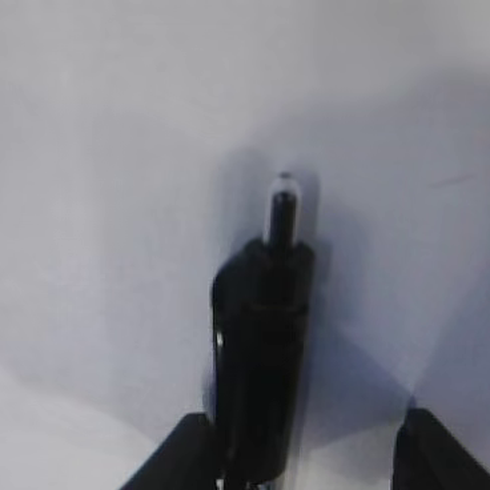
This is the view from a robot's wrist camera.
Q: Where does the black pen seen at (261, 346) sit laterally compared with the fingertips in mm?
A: Maybe 6 millimetres to the left.
